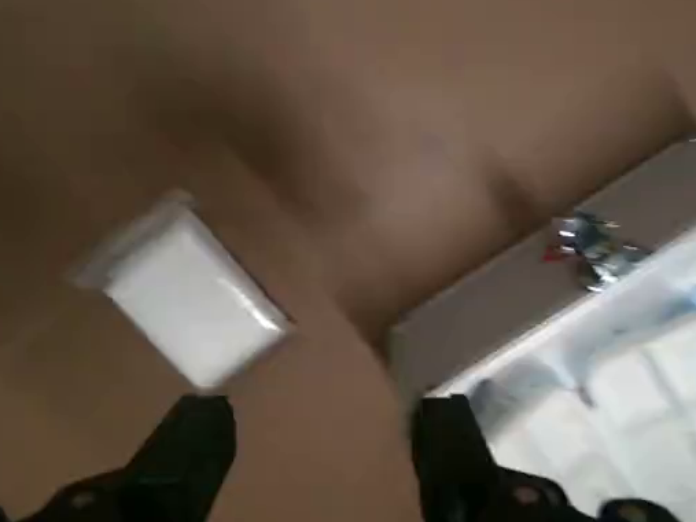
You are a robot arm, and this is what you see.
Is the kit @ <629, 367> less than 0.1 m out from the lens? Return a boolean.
False
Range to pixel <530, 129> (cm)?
33.8 cm
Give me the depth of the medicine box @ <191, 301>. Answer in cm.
33.7 cm
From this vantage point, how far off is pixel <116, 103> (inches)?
12.9 in
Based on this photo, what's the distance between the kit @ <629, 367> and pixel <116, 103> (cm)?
33.2 cm
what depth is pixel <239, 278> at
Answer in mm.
344 mm
